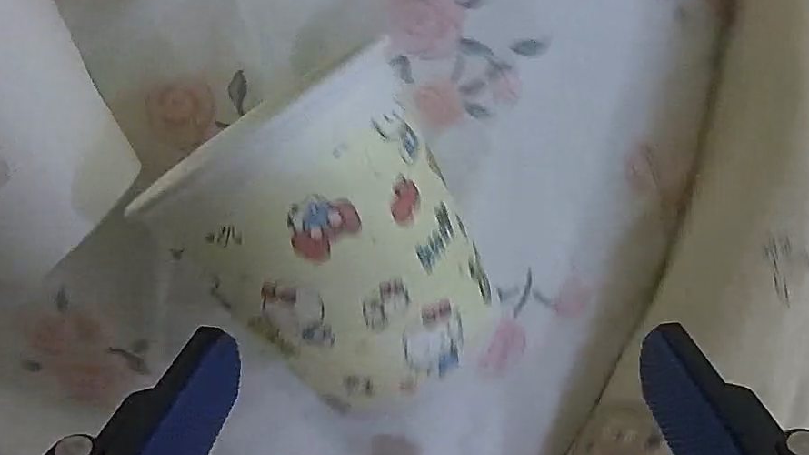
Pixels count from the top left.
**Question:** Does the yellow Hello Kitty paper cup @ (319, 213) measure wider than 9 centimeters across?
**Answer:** No.

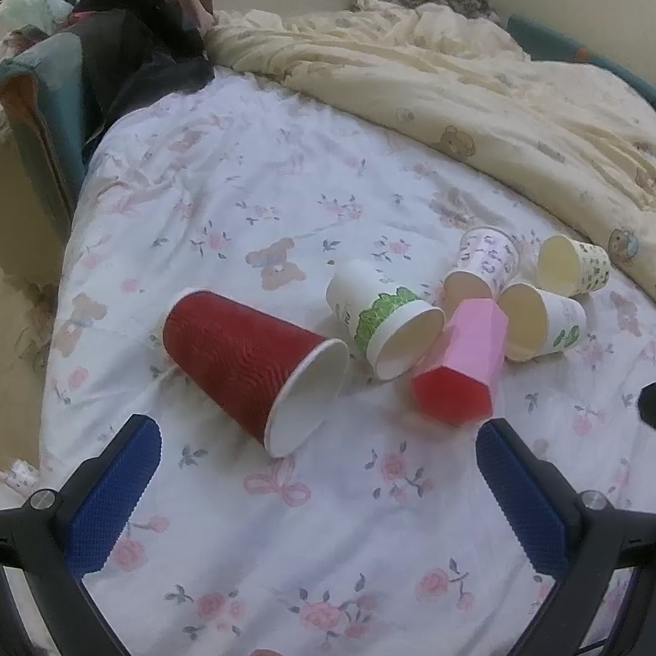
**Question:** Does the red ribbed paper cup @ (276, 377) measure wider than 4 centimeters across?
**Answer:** Yes.

